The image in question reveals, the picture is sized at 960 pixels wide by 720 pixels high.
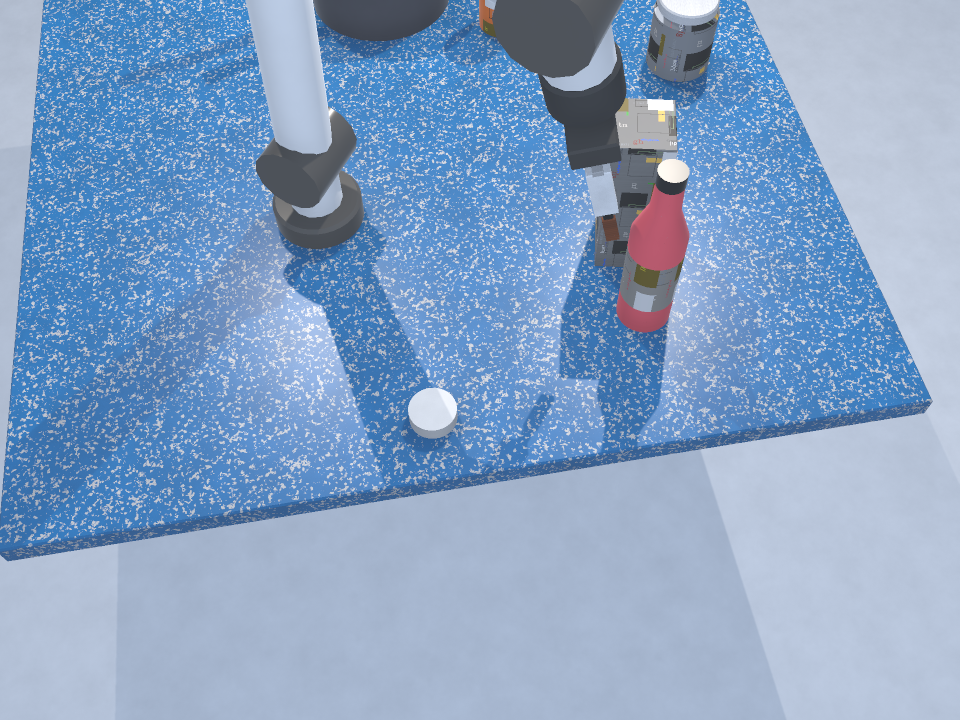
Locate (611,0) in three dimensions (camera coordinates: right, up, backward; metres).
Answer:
(0.095, 0.259, -0.732)

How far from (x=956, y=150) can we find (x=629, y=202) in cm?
154.3

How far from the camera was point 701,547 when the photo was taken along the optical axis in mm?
1800

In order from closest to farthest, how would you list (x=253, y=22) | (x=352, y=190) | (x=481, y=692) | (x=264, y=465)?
(x=253, y=22)
(x=264, y=465)
(x=352, y=190)
(x=481, y=692)

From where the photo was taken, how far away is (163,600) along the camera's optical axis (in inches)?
69.34

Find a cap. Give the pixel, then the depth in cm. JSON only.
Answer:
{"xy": [432, 413], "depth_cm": 106.2}

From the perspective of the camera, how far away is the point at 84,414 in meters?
1.09

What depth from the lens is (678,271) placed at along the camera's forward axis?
1055 millimetres

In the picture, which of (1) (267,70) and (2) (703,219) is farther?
(2) (703,219)

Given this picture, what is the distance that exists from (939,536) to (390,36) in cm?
127.8

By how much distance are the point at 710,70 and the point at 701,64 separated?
0.04 metres

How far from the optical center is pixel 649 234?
39.61 inches

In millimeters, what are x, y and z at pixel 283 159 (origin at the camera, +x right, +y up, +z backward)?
(-210, 214, -1084)

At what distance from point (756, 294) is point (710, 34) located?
1.176ft

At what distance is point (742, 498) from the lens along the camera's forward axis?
1.85 metres

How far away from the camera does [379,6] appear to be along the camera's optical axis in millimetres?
1339

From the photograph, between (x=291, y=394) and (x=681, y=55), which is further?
(x=681, y=55)

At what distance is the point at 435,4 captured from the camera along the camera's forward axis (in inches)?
54.57
